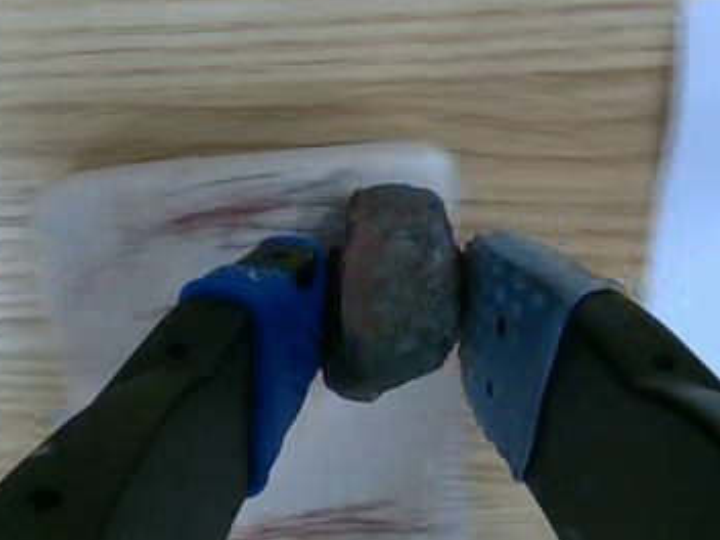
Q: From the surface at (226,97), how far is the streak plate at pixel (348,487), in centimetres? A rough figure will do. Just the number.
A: 7
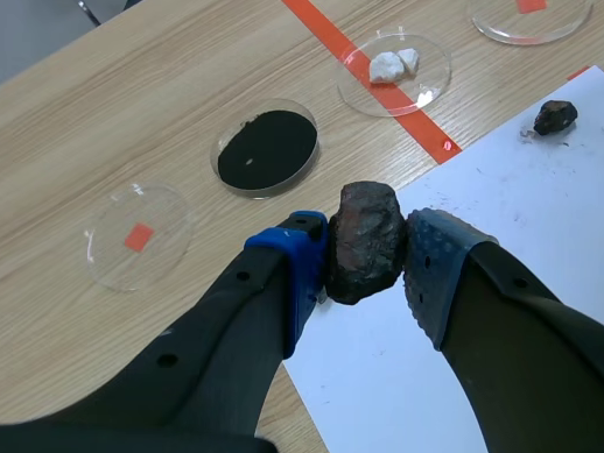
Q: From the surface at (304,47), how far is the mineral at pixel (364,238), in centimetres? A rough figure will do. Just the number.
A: 32
